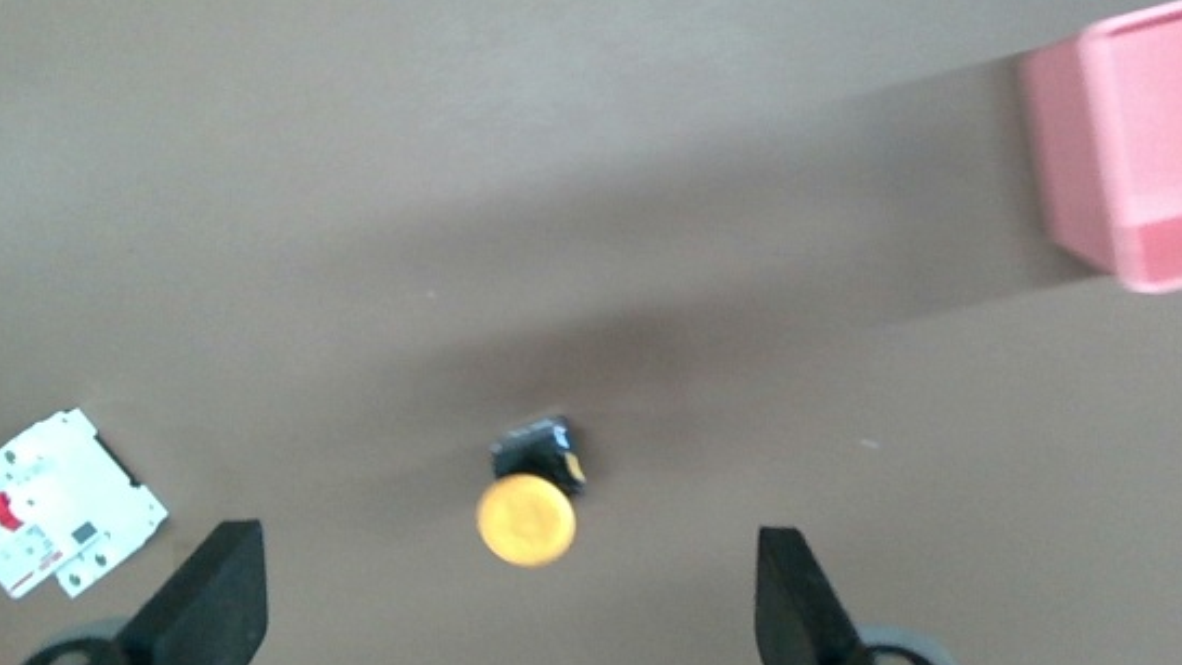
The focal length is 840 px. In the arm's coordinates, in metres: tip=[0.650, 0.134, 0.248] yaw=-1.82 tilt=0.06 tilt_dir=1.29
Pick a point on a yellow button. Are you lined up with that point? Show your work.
Yellow button: at (522, 510)
Spot straight below the gripper: (580, 307)
Gap right in the picture ≈ -0.021 m
Gap up in the picture ≈ -0.071 m
Picture right, in the arm's axes = (cos(yaw), sin(yaw)) = (cos(-1.82), sin(-1.82)) = (-0.247, -0.969)
Picture up, in the arm's axes = (-sin(yaw), cos(yaw)) = (0.969, -0.247)
Move = gap right * picture right + gap up * picture up = -0.021 * (-0.247, -0.969) + (-0.071) * (0.969, -0.247) = (-0.064, 0.038) m
New position = tip + move = (0.650, 0.134) + (-0.064, 0.038) = (0.586, 0.172) m
Distance to move = sqrt((-0.064)^2 + 0.038^2) = 0.074 m
Lined up (within 0.02 m)? 0.074 >= 0.02, so no
